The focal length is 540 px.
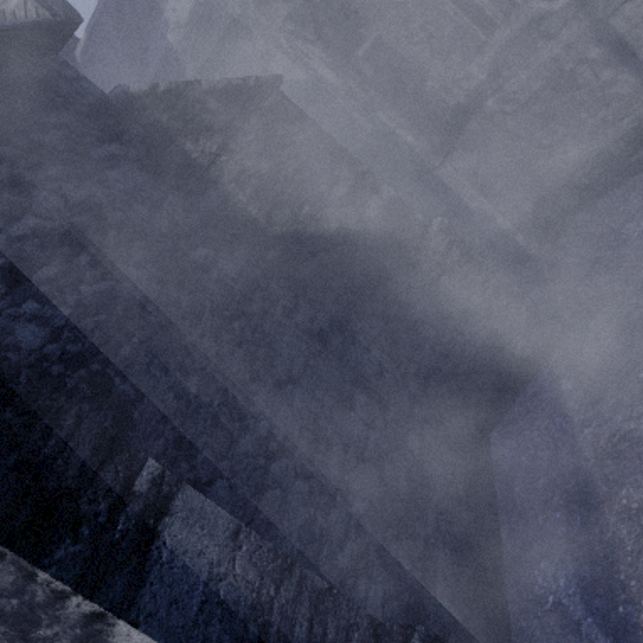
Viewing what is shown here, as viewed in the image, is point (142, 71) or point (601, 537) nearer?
point (601, 537)

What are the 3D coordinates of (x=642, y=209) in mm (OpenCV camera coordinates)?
(4378, -1557, 7410)

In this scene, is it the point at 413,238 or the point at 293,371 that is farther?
the point at 413,238

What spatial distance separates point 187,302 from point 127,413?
1343 mm

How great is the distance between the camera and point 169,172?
5.73 m

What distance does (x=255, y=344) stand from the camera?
203 inches

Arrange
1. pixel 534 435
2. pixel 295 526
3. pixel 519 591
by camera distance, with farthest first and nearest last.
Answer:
pixel 534 435 → pixel 519 591 → pixel 295 526

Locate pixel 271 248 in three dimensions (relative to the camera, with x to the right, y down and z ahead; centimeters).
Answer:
(-58, -86, 615)

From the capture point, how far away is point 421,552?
4.98 m

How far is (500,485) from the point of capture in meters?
6.38

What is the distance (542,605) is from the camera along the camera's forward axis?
16.6 feet

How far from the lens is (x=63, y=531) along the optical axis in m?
2.10

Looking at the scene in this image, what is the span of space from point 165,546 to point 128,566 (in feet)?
0.59

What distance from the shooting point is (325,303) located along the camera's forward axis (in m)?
6.38

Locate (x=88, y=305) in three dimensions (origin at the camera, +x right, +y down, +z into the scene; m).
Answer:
(-1.82, -0.14, 4.14)

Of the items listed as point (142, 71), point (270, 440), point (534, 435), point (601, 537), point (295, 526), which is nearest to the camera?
point (295, 526)

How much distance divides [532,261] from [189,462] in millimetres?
6932

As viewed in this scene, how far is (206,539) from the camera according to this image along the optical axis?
2477 millimetres

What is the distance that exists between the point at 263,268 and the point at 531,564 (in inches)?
157

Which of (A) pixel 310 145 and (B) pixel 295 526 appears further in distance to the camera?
(A) pixel 310 145

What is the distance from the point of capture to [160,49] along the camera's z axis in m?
14.6

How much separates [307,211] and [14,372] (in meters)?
4.25

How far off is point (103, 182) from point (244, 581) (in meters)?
4.01
